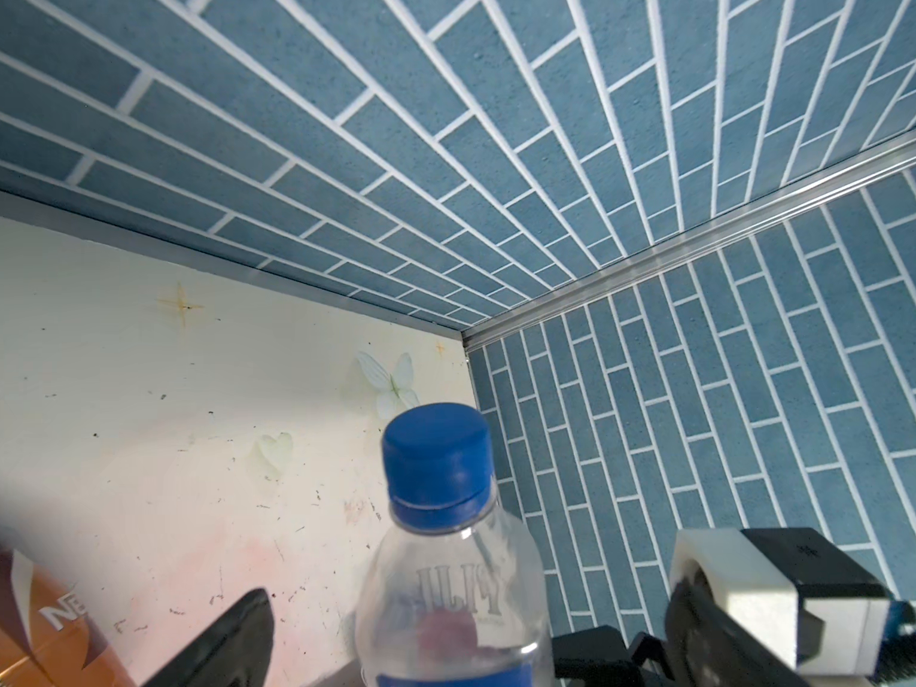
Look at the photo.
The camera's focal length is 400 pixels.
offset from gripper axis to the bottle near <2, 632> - left 0.204 metres and down 0.086 metres
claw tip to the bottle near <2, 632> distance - 0.227 metres
